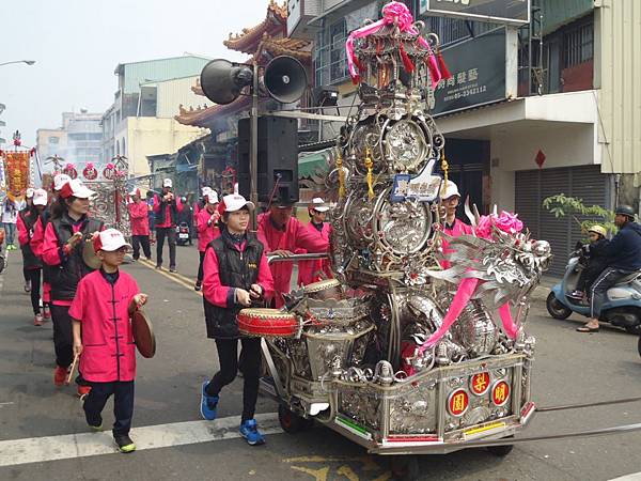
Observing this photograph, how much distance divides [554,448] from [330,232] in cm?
227

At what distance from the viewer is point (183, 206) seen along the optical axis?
2469 cm

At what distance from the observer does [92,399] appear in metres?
4.64

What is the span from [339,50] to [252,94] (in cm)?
1510

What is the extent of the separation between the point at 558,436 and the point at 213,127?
88.2 ft

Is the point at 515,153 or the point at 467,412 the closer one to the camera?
the point at 467,412

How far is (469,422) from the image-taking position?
13.2ft

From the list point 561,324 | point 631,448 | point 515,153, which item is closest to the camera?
point 631,448

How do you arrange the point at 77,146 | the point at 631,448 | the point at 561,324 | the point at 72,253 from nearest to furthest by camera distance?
the point at 631,448, the point at 72,253, the point at 561,324, the point at 77,146

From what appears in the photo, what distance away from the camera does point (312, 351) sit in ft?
14.5

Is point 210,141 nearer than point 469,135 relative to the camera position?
No

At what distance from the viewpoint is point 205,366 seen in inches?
271

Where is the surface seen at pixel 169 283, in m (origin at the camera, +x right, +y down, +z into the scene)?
(-3.06, 0.88, 12.99)

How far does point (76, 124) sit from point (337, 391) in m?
80.2

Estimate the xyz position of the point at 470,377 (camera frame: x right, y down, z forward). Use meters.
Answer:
(0.94, 0.86, 4.02)

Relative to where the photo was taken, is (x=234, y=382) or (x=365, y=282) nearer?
(x=365, y=282)

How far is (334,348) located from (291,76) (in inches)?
111

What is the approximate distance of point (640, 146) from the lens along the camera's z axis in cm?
1274

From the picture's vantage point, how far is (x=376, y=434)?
151 inches

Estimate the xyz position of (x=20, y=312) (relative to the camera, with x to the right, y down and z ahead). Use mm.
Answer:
(-4589, 1104, 9836)

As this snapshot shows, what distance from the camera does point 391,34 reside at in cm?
468

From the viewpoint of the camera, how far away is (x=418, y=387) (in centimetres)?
386

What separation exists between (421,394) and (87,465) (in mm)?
2291
